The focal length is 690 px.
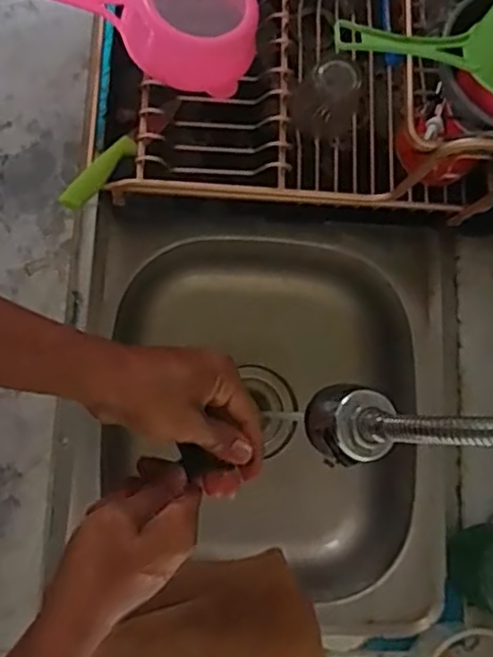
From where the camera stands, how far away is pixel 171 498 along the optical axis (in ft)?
1.67

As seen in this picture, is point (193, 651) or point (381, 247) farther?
point (381, 247)

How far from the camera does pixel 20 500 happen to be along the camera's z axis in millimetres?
642

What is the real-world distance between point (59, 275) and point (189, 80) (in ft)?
0.74

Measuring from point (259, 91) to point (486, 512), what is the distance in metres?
0.47

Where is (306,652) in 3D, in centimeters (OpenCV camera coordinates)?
(5.3, 28.6, 63.9)

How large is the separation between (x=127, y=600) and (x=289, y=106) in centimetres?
44.2

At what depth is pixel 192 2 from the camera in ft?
1.98

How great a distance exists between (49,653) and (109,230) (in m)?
0.39

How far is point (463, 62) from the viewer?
0.48 meters

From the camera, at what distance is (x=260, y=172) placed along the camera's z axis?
60.9cm

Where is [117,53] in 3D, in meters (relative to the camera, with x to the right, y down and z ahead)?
(-0.130, -0.278, 0.669)

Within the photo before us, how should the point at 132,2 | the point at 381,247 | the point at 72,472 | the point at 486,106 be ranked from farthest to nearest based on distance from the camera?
the point at 381,247, the point at 72,472, the point at 132,2, the point at 486,106

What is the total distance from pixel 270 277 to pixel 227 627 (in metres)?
0.35

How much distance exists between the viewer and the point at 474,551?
2.140 ft

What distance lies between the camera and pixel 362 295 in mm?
758

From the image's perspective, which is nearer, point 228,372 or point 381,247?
point 228,372

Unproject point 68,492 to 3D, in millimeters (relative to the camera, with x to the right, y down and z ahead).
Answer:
(-167, 152, 654)

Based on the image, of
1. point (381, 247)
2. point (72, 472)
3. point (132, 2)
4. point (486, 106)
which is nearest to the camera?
point (486, 106)

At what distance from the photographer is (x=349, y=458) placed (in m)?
0.44

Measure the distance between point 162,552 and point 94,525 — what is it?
51 mm

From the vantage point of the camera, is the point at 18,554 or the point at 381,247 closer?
the point at 18,554

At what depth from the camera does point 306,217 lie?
2.197 feet
